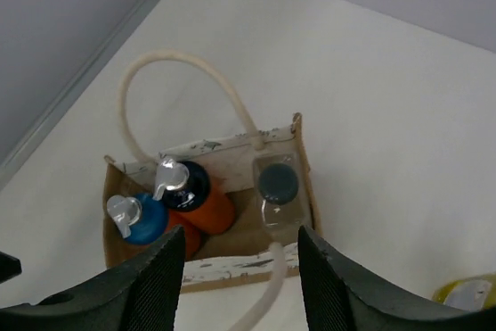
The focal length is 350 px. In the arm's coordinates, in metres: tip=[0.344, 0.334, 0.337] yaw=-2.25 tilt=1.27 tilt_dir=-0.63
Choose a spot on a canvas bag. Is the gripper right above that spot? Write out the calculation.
Canvas bag: at (232, 258)
Going straight down, the gripper lands at: (288, 295)
Error right in the image ≈ -0.040 m
Error up in the image ≈ 0.021 m
Image right, in the arm's axes = (cos(yaw), sin(yaw)) = (cos(-2.25), sin(-2.25)) = (-0.628, -0.778)
Image up, in the arm's axes = (-sin(yaw), cos(yaw)) = (0.778, -0.628)
Move = error right × image right + error up × image up = -0.040 × (-0.628, -0.778) + 0.021 × (0.778, -0.628) = (0.041, 0.018) m
Goal = tip + move = (0.344, 0.334) + (0.041, 0.018) = (0.385, 0.352) m
Length of the move = √(0.041² + 0.018²) = 0.045 m
Lined up (within 0.02 m)? 0.045 ≥ 0.02, so no
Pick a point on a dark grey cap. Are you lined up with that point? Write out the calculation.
Dark grey cap: at (278, 186)
Going straight down, the gripper lands at: (288, 295)
Error right in the image ≈ 0.006 m, after correcting for the viewing angle (in raw pixels, the point is left of the landing spot)
Error up in the image ≈ 0.074 m
Image right, in the arm's axes = (cos(yaw), sin(yaw)) = (cos(-2.25), sin(-2.25)) = (-0.628, -0.778)
Image up, in the arm's axes = (-sin(yaw), cos(yaw)) = (0.778, -0.628)
Move = error right × image right + error up × image up = 0.006 × (-0.628, -0.778) + 0.074 × (0.778, -0.628) = (0.054, -0.051) m
Goal = tip + move = (0.344, 0.334) + (0.054, -0.051) = (0.398, 0.283) m
Length of the move = √(0.054² + (-0.051)²) = 0.074 m
Lined up (within 0.02 m)? 0.074 ≥ 0.02, so no
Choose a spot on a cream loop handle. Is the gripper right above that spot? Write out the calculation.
Cream loop handle: at (165, 54)
Going straight down, the gripper lands at: (288, 295)
Error right in the image ≈ -0.083 m
Error up in the image ≈ 0.179 m
Image right, in the arm's axes = (cos(yaw), sin(yaw)) = (cos(-2.25), sin(-2.25)) = (-0.628, -0.778)
Image up, in the arm's axes = (-sin(yaw), cos(yaw)) = (0.778, -0.628)
Move = error right × image right + error up × image up = -0.083 × (-0.628, -0.778) + 0.179 × (0.778, -0.628) = (0.191, -0.048) m
Goal = tip + move = (0.344, 0.334) + (0.191, -0.048) = (0.535, 0.286) m
Length of the move = √(0.191² + (-0.048)²) = 0.197 m
Lined up (within 0.02 m)? 0.197 ≥ 0.02, so no
